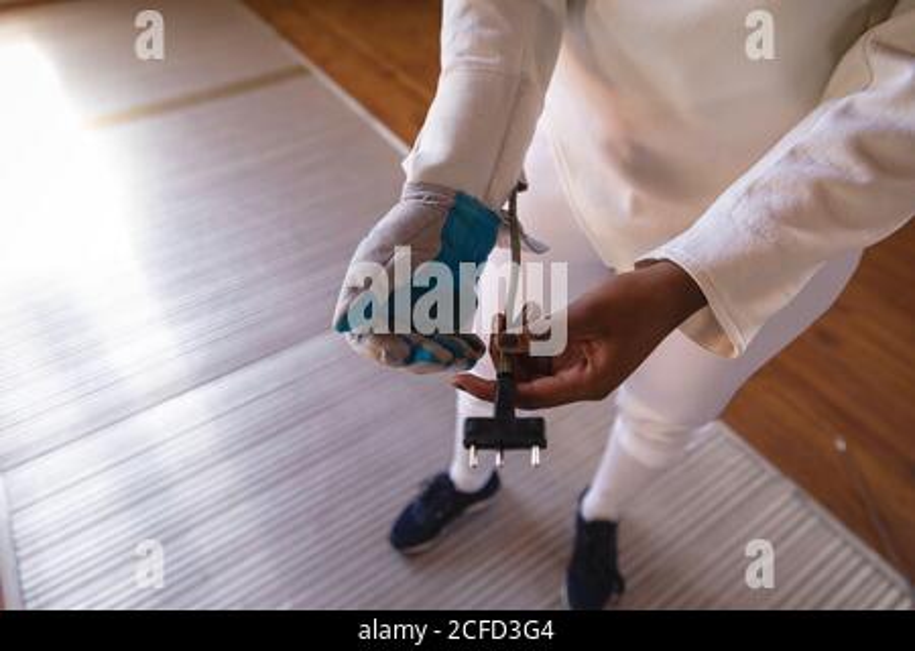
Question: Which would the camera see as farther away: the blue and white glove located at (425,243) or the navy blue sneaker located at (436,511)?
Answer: the navy blue sneaker

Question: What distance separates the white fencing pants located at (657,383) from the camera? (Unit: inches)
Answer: 39.6 inches

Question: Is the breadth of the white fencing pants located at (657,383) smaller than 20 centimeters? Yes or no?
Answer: no

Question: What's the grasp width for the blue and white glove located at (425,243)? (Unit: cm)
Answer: 11.3 centimeters

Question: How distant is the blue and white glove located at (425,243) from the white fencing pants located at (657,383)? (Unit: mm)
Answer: 348 millimeters

